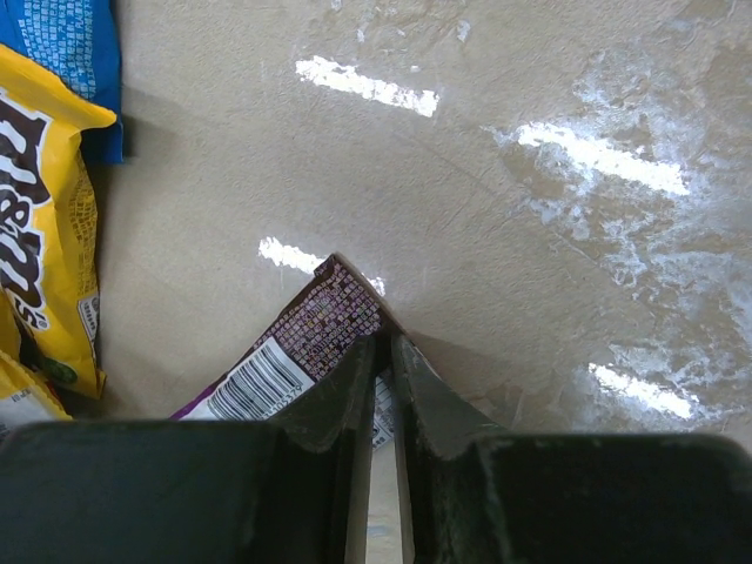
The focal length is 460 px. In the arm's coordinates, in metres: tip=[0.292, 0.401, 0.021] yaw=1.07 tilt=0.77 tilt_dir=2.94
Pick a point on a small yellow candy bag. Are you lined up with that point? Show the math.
Small yellow candy bag: pixel (48, 208)
Where the gripper would land if it went straight down: (384, 341)
Error right in the image ≈ -0.103 m
Error up in the image ≈ 0.044 m
Image right, in the arm's axes = (cos(yaw), sin(yaw)) = (cos(1.07), sin(1.07)) = (0.480, 0.877)
Image up, in the arm's axes = (-sin(yaw), cos(yaw)) = (-0.877, 0.480)
Move = error right × image right + error up × image up = -0.103 × (0.480, 0.877) + 0.044 × (-0.877, 0.480) = (-0.088, -0.069) m
New position = tip + move = (0.292, 0.401) + (-0.088, -0.069) = (0.204, 0.332) m
Distance to move = √((-0.088)² + (-0.069)²) = 0.112 m
Lined up (within 0.02 m)? 0.112 ≥ 0.02, so no
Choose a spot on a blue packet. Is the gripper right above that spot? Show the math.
Blue packet: pixel (68, 35)
Where the gripper would land if it went straight down: (384, 341)
Error right in the image ≈ -0.097 m
Error up in the image ≈ 0.098 m
Image right, in the arm's axes = (cos(yaw), sin(yaw)) = (cos(1.07), sin(1.07)) = (0.480, 0.877)
Image up, in the arm's axes = (-sin(yaw), cos(yaw)) = (-0.877, 0.480)
Move = error right × image right + error up × image up = -0.097 × (0.480, 0.877) + 0.098 × (-0.877, 0.480) = (-0.133, -0.038) m
New position = tip + move = (0.292, 0.401) + (-0.133, -0.038) = (0.159, 0.363) m
Distance to move = √((-0.133)² + (-0.038)²) = 0.138 m
Lined up (within 0.02 m)? 0.138 ≥ 0.02, so no
